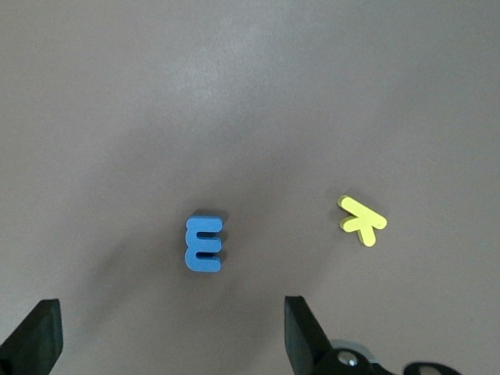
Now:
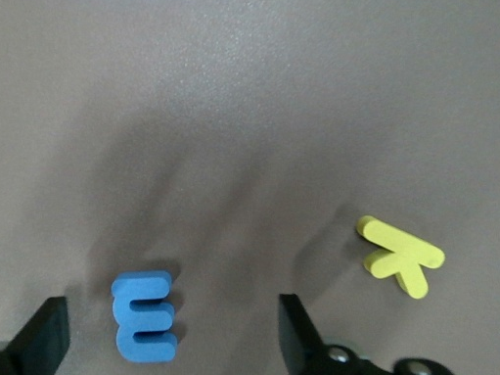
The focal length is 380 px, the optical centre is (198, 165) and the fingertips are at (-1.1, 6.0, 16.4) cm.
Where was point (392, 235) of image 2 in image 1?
[358, 207]
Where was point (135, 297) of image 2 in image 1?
[200, 229]
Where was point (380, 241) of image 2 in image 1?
[350, 210]
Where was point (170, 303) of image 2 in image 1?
[219, 237]
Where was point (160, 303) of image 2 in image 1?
[213, 236]
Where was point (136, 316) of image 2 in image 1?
[199, 242]
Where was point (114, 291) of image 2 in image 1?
[188, 225]
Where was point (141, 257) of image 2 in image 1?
[202, 207]
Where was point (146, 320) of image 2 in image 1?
[205, 245]
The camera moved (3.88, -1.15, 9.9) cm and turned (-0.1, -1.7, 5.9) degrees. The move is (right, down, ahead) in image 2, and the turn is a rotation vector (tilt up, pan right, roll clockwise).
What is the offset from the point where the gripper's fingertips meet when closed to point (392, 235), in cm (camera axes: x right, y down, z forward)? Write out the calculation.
In image 1: (358, 207)
Lens distortion: small
With the camera's turn undone = (358, 207) rotated by (0.1, 1.7, -5.9) degrees = (375, 189)
Shift in y = 189 - 235 = -46 px
Pixels from centre = 189 - 165 = 24 px
Depth = (focal length × move down - pixels from centre × move ahead) / shift = (380 × (-1.15) - 24 × 9.9) / (-46) = (-437 - 237.6) / (-46) = -674.6 / (-46) = 14.7 cm
Right of the camera = (x - centre x) × depth / focal length = (392 - 198) × 14.7 / 380 = 7.5 cm
Down from the camera = (y - centre y) × depth / focal length = (235 - 165) × 14.7 / 380 = 2.7 cm
Offset = (right, down, depth) - fingertips = (7.5, 2.7, 14.7) - (-1.1, 6.0, 16.4) = (8.6, -3.3, -1.7) cm
Would the fingertips close on that exact spot? no
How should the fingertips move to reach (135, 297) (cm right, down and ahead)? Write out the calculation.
In image 1: (200, 229)
Lens distortion: small
With the camera's turn undone = (200, 229) rotated by (0.1, 1.7, -5.9) degrees = (218, 227)
Shift in x = 218 - 135 = 83 px
Pixels from centre = 218 - 198 = 20 px
Depth = (focal length × move right - pixels from centre × move ahead) / shift = (380 × 3.88 - 20 × 9.9) / 83 = (1474.4 - 198) / 83 = 1276.4 / 83 = 15.4 cm
Right of the camera = (x - centre x) × depth / focal length = (135 - 198) × 15.4 / 380 = -2.6 cm
Down from the camera = (y - centre y) × depth / focal length = (297 - 165) × 15.4 / 380 = 5.3 cm
Offset = (right, down, depth) - fingertips = (-2.6, 5.3, 15.4) - (-1.1, 6.0, 16.4) = (-1.5, -0.7, -1.0) cm
Would the fingertips close on that exact spot? yes
